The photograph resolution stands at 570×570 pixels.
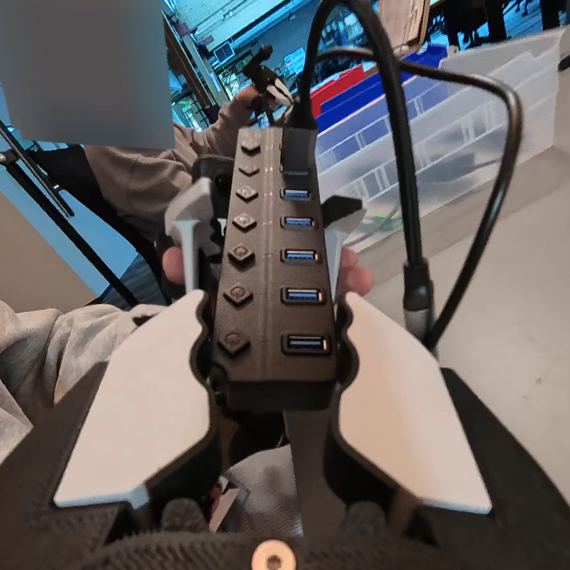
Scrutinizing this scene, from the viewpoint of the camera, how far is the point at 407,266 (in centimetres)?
12.7

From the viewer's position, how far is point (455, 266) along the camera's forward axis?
317 millimetres

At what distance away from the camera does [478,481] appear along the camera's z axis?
0.211 feet

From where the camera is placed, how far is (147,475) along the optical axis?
6.2 centimetres

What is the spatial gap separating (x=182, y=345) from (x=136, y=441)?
0.03 meters

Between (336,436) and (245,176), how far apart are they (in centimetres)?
14.2

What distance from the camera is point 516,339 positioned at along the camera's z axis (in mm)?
229

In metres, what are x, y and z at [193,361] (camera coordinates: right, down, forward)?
(-0.024, 0.020, 0.092)

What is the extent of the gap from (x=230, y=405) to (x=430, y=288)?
79 mm

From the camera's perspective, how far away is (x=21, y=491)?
5.9 cm

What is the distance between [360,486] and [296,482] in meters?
0.17

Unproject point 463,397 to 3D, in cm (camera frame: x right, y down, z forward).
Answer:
(4.2, 2.7, 8.3)

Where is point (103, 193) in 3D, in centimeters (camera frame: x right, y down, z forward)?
(-49.4, -24.3, 98.7)

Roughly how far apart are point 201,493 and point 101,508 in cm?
2.1

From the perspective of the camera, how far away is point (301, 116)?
0.18 meters

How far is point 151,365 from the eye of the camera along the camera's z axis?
8.9 centimetres

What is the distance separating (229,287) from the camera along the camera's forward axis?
132 mm
